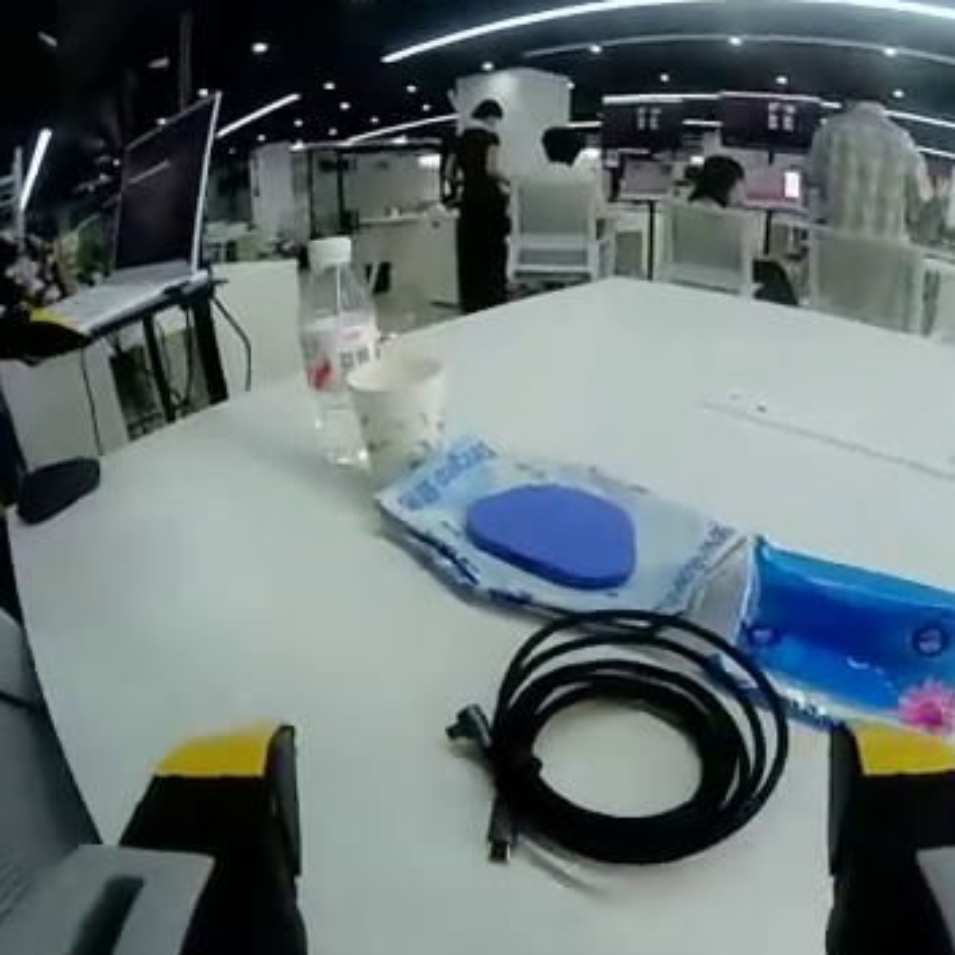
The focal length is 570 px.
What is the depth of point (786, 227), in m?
2.777
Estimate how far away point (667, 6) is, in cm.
354.6
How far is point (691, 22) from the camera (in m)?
3.600
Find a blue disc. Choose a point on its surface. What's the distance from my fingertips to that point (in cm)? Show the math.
Where the fingertips would meet: at (609, 721), depth: about 12.8 cm
Blue disc: at (567, 538), depth: about 33.2 cm
Ahead = object depth - fingertip depth = 33.2 - 12.8 = 20.4 cm
Right of the fingertips: about -0.8 cm
Down from the fingertips: about -2.6 cm
Distance = sqrt(ahead^2 + right^2 + down^2) = sqrt(20.4^2 + (-0.8)^2 + (-2.6)^2) = 20.6 cm
